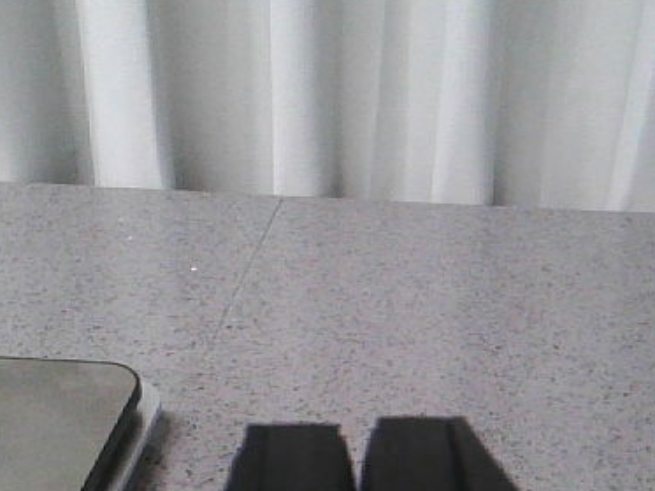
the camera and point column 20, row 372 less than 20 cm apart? No
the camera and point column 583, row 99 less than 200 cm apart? Yes
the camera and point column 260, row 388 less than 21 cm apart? No
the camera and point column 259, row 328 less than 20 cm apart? No
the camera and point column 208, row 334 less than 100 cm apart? Yes
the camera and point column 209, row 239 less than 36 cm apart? No
